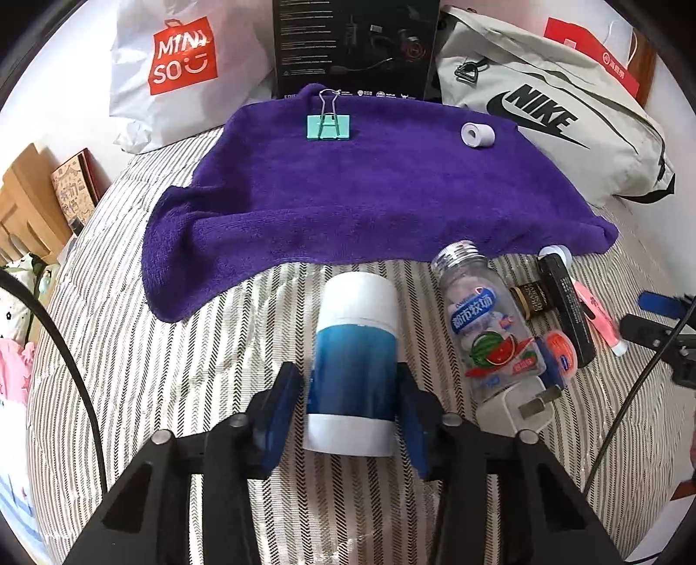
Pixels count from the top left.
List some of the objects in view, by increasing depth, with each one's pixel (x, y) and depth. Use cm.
1. blue and white bottle: [351, 407], 8.7 cm
2. white plastic charger: [500, 414], 9.3 cm
3. clear candy jar: [498, 350], 10.2 cm
4. orange round container: [559, 345], 11.3 cm
5. white tape roll: [563, 251], 14.6 cm
6. purple towel: [412, 179], 19.8 cm
7. green binder clip: [332, 125], 22.1 cm
8. white tape roll: [473, 135], 23.6 cm

